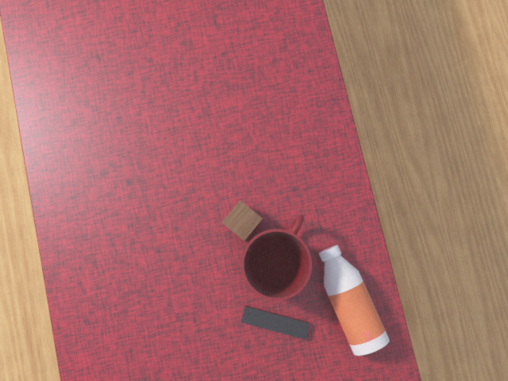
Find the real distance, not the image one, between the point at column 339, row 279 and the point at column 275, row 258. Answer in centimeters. 10 cm
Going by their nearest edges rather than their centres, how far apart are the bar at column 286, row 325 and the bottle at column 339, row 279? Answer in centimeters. 4 cm
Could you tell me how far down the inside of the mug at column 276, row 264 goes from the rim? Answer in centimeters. 10 cm
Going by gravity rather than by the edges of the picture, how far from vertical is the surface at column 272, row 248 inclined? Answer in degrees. 90°
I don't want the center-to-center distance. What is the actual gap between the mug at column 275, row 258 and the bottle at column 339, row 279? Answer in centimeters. 2 cm
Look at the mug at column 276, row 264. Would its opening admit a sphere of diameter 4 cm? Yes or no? yes
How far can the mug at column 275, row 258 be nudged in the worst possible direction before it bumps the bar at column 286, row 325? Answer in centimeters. 3 cm
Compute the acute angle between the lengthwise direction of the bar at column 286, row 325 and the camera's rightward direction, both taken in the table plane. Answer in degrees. 15°
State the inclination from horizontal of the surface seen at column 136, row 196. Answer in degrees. 0°
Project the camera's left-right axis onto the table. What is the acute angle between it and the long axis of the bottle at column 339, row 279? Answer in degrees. 67°
